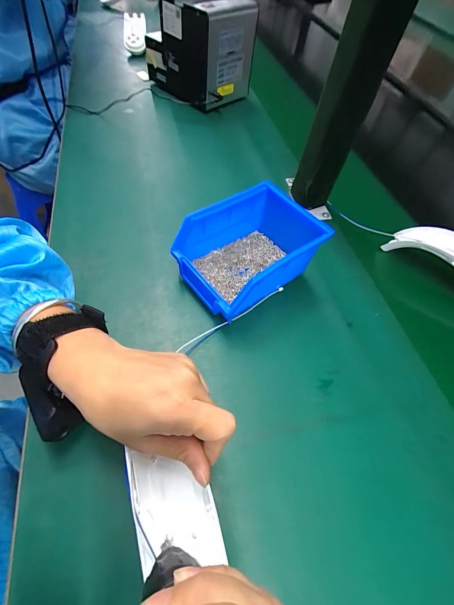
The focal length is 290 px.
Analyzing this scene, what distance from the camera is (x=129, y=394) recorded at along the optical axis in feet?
0.590

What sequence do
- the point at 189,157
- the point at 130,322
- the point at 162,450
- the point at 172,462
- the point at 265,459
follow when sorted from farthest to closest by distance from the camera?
the point at 189,157, the point at 130,322, the point at 265,459, the point at 172,462, the point at 162,450

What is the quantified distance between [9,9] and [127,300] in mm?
617

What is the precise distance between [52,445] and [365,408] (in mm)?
282

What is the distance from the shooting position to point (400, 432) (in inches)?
10.89

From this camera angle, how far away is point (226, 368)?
0.296 metres

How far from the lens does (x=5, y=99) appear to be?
0.629 metres

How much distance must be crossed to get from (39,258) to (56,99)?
0.679m

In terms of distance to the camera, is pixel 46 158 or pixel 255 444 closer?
pixel 255 444

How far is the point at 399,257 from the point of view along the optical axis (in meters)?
0.420

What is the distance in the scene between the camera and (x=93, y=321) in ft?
0.743

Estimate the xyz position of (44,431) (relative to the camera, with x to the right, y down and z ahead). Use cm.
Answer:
(-14.0, 10.0, 21.9)

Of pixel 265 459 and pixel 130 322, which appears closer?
pixel 265 459

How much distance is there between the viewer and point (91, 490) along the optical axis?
228 millimetres

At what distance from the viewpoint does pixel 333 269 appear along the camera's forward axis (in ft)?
1.276

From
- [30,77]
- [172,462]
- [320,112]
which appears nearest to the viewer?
[172,462]

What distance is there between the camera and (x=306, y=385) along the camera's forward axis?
11.60 inches

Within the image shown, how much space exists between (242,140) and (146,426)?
0.530 meters

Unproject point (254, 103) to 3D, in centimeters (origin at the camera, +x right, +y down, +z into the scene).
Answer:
(5.8, -43.7, 65.2)

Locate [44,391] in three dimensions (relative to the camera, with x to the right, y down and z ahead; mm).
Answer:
(-141, 69, 220)

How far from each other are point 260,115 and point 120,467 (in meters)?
0.634

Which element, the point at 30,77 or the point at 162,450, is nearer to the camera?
the point at 162,450

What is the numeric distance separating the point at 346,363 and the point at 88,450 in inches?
10.16
